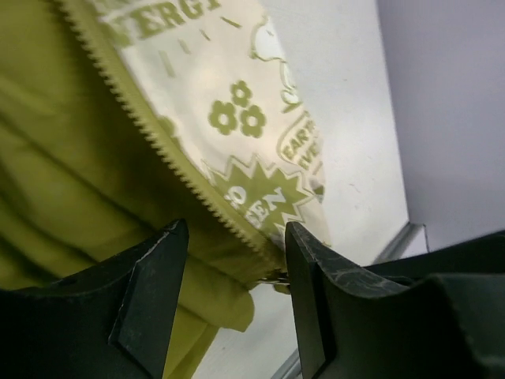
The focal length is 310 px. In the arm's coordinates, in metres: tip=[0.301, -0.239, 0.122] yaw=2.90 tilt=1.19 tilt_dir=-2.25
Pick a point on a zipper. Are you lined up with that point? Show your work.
Zipper: pixel (83, 23)
Where the gripper would land if it went straight down: (235, 227)
Gap right in the picture: about -0.073 m
Gap up in the picture: about 0.073 m
Picture right, in the arm's axes = (cos(yaw), sin(yaw)) = (cos(2.90), sin(2.90)) = (-0.971, 0.239)
Picture up, in the arm's axes = (-sin(yaw), cos(yaw)) = (-0.239, -0.971)
Move = gap right * picture right + gap up * picture up = -0.073 * (-0.971, 0.239) + 0.073 * (-0.239, -0.971) = (0.053, -0.088) m
Target = tip + move = (0.301, -0.239) + (0.053, -0.088) = (0.354, -0.327) m
Distance to move = sqrt(0.053^2 + (-0.088)^2) = 0.103 m
Lined up (within 0.02 m)? 0.103 >= 0.02, so no
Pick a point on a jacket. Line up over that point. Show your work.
Jacket: pixel (151, 114)
Where the gripper would land if it went straight down: (235, 227)
Gap right in the picture: about -0.045 m
Gap up in the picture: about 0.046 m
Picture right, in the arm's axes = (cos(yaw), sin(yaw)) = (cos(2.90), sin(2.90)) = (-0.971, 0.239)
Picture up, in the arm's axes = (-sin(yaw), cos(yaw)) = (-0.239, -0.971)
Move = gap right * picture right + gap up * picture up = -0.045 * (-0.971, 0.239) + 0.046 * (-0.239, -0.971) = (0.033, -0.055) m
Target = tip + move = (0.301, -0.239) + (0.033, -0.055) = (0.334, -0.294) m
Distance to move = sqrt(0.033^2 + (-0.055)^2) = 0.064 m
Lined up to begin with (within 0.02 m)? 0.064 >= 0.02, so no
